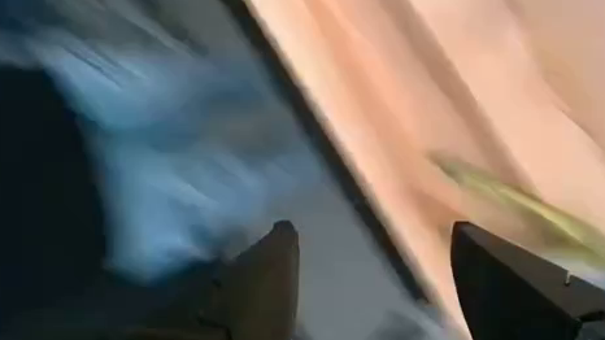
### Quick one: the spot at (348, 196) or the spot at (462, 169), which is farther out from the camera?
spot at (348, 196)

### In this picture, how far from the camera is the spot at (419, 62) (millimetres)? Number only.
219

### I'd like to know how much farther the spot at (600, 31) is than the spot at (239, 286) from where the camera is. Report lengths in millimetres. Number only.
92

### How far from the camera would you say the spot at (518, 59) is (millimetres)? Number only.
187

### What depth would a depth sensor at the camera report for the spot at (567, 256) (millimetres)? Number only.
203

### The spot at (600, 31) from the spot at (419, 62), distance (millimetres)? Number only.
83

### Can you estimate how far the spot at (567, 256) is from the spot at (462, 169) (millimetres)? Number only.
69

